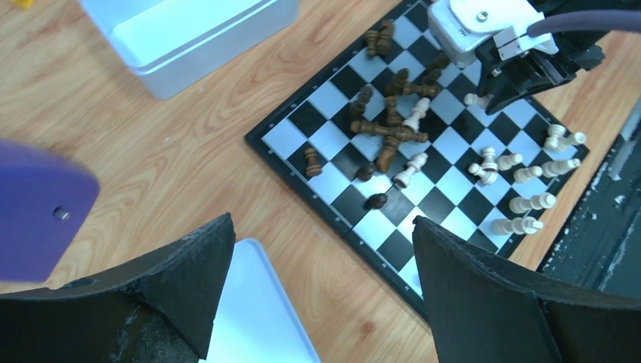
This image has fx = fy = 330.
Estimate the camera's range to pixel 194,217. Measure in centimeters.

~32.4cm

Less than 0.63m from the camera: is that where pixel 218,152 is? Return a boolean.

True

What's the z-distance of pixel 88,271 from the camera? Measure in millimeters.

~303mm

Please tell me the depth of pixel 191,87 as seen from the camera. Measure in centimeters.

~34.9cm

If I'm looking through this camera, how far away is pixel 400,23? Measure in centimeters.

~37.9cm

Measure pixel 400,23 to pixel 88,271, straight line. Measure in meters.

~0.416m

